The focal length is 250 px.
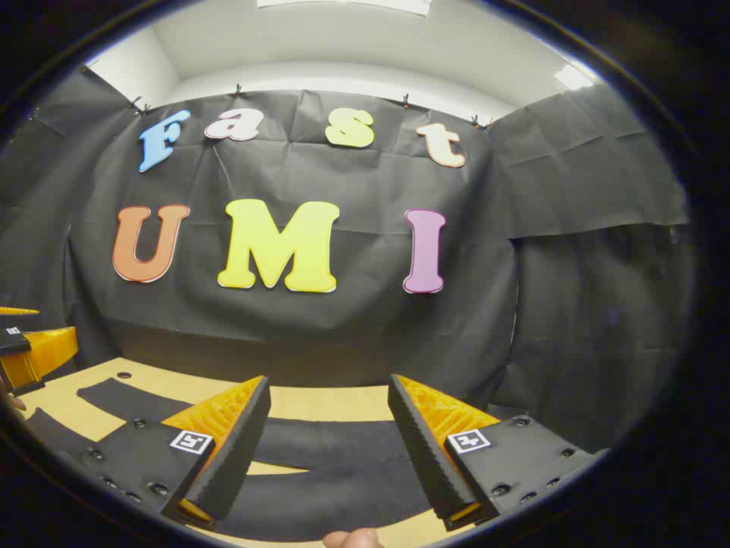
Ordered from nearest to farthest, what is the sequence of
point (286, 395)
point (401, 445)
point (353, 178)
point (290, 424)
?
point (401, 445) < point (290, 424) < point (286, 395) < point (353, 178)

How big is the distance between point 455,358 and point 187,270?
1019 millimetres

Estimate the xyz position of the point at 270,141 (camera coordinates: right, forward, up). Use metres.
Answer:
(-0.319, 0.707, 0.550)

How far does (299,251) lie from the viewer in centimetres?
69.9

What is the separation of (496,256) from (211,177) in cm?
112.5

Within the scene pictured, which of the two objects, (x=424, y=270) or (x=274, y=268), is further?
(x=424, y=270)

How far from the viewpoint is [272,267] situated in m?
0.675

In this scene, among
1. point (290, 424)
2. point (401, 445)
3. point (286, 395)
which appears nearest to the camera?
point (401, 445)

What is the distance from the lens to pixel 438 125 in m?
0.889

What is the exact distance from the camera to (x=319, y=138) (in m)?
0.765

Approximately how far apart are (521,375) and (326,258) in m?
0.968

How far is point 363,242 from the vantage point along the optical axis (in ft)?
2.515

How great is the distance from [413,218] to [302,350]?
2.020 feet

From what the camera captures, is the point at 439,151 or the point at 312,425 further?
the point at 439,151

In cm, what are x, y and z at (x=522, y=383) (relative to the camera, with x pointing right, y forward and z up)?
(70.2, 78.1, -51.3)

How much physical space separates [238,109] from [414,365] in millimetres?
1354

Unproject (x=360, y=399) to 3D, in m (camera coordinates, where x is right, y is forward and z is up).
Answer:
(-0.002, 0.667, -0.444)

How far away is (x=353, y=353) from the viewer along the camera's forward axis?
76.2 centimetres

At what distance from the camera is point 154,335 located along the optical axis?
0.533 m

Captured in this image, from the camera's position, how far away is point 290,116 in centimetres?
73.5

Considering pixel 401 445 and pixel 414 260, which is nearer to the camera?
pixel 401 445

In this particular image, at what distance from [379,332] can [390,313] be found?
3.16 inches

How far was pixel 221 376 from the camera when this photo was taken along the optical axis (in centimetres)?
63.6
